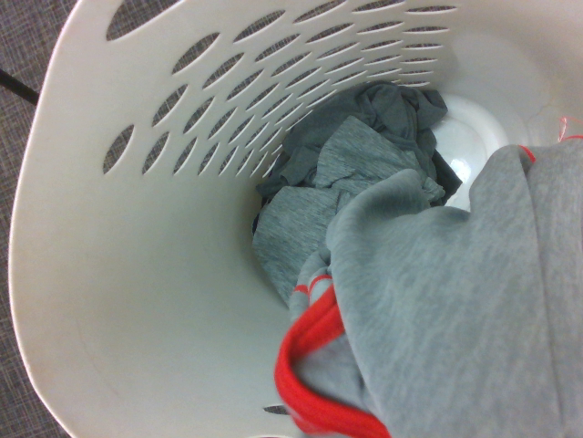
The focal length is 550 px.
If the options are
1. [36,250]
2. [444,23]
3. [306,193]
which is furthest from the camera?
[306,193]

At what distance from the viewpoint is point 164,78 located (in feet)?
1.46

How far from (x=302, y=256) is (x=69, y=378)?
16.58 inches

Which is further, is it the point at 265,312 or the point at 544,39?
the point at 265,312

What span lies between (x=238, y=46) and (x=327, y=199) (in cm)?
35.3

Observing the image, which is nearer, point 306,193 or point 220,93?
point 220,93

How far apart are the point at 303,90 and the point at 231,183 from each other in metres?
0.17

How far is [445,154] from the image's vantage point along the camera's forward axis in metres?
0.90

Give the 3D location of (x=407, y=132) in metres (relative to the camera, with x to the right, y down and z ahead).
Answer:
(0.172, -0.122, 0.830)

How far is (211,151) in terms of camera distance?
658mm

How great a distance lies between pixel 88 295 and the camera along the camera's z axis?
0.48m

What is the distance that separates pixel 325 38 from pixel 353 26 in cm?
3.3

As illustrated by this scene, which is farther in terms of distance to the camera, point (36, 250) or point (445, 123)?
point (445, 123)

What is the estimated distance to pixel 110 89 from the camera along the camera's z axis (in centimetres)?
39.8

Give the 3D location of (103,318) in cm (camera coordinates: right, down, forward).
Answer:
(-17.0, 9.3, 50.0)

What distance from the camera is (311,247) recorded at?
0.81m

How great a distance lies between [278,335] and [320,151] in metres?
0.27

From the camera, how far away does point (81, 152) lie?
0.42 meters

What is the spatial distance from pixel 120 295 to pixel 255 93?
26.1 centimetres

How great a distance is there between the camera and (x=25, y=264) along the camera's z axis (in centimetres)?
40.6

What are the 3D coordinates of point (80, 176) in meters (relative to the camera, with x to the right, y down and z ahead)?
(-0.165, -0.029, 0.432)

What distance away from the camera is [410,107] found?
83.5 centimetres

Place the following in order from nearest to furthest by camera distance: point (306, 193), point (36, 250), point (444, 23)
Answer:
point (36, 250) → point (444, 23) → point (306, 193)
